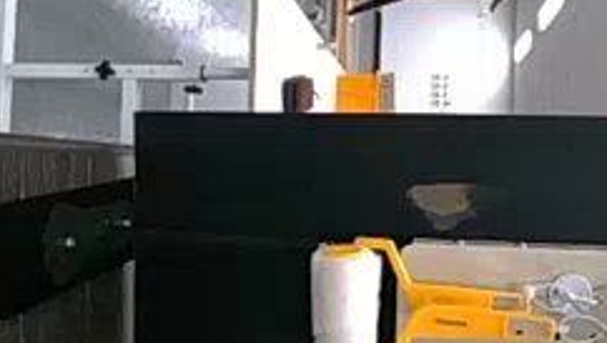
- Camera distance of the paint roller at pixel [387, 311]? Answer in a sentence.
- I'd say 46.0 cm.
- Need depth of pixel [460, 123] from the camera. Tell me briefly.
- 47.4 cm from the camera.
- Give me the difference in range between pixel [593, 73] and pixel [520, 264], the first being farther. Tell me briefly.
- Just about 199.8 cm.
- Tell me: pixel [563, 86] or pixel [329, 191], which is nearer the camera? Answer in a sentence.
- Pixel [329, 191] is closest.
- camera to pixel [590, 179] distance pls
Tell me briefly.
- 44.4 cm from the camera.
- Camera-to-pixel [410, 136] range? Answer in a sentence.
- Its depth is about 48.5 cm.
